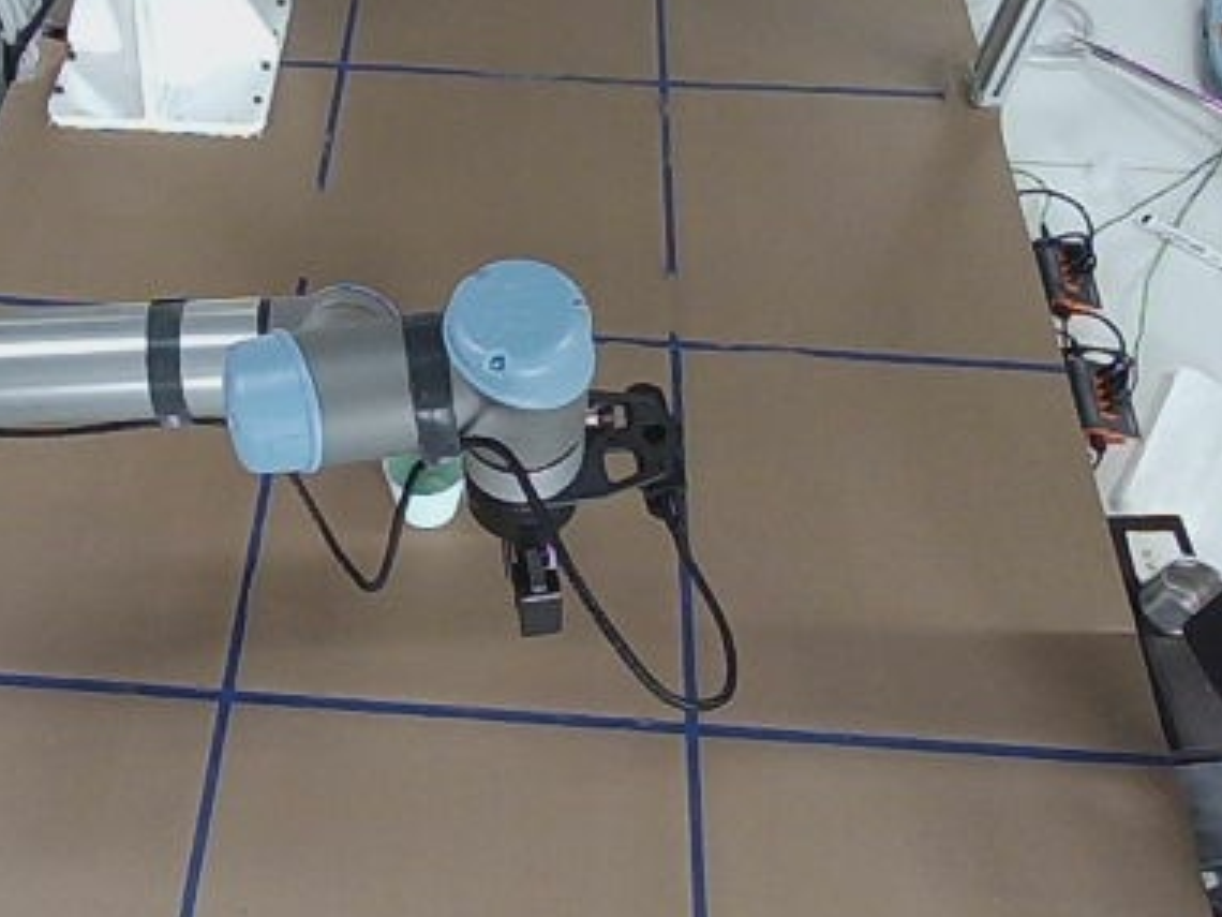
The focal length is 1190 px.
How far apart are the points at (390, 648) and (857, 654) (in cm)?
41.2
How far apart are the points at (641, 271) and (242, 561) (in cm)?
53.1
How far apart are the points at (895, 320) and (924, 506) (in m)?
0.226
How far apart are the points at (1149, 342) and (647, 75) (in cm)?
65.9
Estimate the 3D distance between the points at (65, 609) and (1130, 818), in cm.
91.5
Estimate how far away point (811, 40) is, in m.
1.518
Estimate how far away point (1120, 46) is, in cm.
167.7
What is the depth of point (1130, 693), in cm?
102.7
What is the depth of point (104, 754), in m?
0.995
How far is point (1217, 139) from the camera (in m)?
1.563
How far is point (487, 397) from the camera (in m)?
0.608
